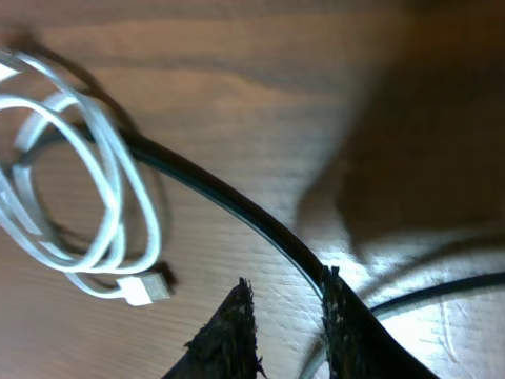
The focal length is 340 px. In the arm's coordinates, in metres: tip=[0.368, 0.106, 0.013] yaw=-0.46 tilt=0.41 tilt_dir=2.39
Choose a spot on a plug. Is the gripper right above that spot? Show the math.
Plug: at (145, 290)
Spot straight below the gripper: (305, 268)
Gap right in the image ≈ -0.071 m
Gap up in the image ≈ -0.025 m
Image right, in the arm's axes = (cos(yaw), sin(yaw)) = (cos(-0.46), sin(-0.46)) = (0.896, -0.444)
Image up, in the arm's axes = (-sin(yaw), cos(yaw)) = (0.444, 0.896)
Move = gap right × image right + gap up × image up = -0.071 × (0.896, -0.444) + (-0.025) × (0.444, 0.896) = (-0.075, 0.009) m
Goal = tip + move = (0.368, 0.106) + (-0.075, 0.009) = (0.293, 0.115) m
Length of the move = √((-0.075)² + 0.009²) = 0.076 m
Lined up (within 0.02 m)? 0.076 ≥ 0.02, so no
